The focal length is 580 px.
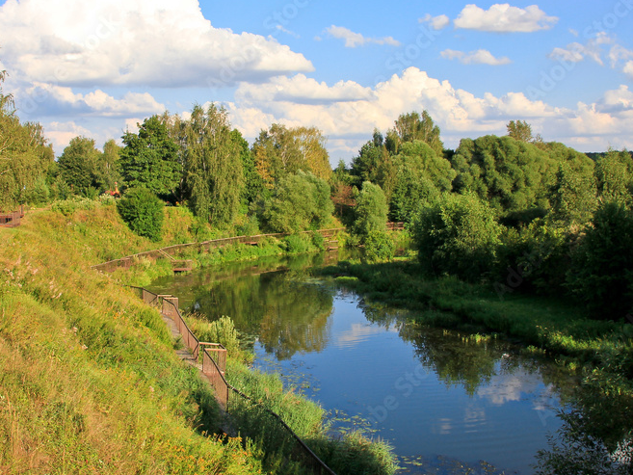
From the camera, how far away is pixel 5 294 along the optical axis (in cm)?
1370

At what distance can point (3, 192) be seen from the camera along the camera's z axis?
3326 cm

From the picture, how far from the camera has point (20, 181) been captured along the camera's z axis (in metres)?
34.4

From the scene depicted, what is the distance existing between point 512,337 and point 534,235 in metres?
7.57

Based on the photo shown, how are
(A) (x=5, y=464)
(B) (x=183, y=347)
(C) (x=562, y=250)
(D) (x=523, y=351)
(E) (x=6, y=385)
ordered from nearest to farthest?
(A) (x=5, y=464)
(E) (x=6, y=385)
(B) (x=183, y=347)
(D) (x=523, y=351)
(C) (x=562, y=250)

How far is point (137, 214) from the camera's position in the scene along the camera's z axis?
45.8m

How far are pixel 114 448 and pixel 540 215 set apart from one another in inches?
1425

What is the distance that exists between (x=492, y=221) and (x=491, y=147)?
131 feet

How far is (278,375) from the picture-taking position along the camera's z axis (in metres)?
19.0

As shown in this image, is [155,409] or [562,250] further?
[562,250]

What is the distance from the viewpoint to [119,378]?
11.1 meters

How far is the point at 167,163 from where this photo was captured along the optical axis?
5246 centimetres

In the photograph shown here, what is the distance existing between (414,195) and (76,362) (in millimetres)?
54482

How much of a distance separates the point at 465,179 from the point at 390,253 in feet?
82.7

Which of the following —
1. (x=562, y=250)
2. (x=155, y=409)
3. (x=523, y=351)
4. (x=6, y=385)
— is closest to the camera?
(x=6, y=385)

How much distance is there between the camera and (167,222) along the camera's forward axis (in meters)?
48.8

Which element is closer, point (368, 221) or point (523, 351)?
point (523, 351)

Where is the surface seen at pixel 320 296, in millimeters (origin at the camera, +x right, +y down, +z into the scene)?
(230, 3457, 33915)

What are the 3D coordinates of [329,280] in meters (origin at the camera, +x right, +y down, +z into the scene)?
(0.85, 2.92, 38.88)

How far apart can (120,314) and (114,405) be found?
7.69 m

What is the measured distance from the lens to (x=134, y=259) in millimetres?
37535

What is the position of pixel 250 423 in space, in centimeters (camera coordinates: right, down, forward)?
(-128, 362, 1123)
